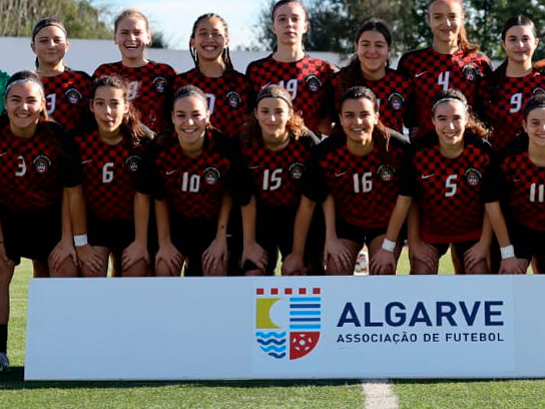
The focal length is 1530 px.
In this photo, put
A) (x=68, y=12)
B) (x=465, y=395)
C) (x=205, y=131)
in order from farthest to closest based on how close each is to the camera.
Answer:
1. (x=68, y=12)
2. (x=205, y=131)
3. (x=465, y=395)

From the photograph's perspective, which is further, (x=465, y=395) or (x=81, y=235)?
(x=81, y=235)

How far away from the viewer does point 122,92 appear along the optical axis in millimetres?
7793

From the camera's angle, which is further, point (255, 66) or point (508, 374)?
point (255, 66)

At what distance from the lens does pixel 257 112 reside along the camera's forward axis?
25.1 ft

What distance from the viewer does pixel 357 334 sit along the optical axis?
7.12 m

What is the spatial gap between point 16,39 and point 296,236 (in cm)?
3720

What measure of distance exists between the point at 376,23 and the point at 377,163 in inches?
35.8

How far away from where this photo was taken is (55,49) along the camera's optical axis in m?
8.30

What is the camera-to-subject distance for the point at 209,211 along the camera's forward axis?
784 cm

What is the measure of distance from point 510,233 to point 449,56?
1170 mm

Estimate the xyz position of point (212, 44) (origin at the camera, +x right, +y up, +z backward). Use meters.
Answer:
(-0.32, 0.85, -8.17)

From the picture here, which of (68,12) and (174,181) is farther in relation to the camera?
(68,12)

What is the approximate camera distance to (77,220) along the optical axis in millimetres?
7785

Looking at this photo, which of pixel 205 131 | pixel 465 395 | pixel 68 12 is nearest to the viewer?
pixel 465 395

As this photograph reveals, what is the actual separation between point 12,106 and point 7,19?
61119mm

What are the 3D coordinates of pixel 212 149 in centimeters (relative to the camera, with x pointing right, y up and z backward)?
(-30, 27, -774)

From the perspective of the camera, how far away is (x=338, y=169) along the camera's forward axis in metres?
7.72

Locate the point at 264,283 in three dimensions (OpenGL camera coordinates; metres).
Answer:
(-0.03, -0.37, -7.17)

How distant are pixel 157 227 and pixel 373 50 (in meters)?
1.48

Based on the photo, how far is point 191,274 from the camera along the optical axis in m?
8.37

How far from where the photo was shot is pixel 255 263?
7780 mm

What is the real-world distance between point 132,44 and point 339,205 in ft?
4.98
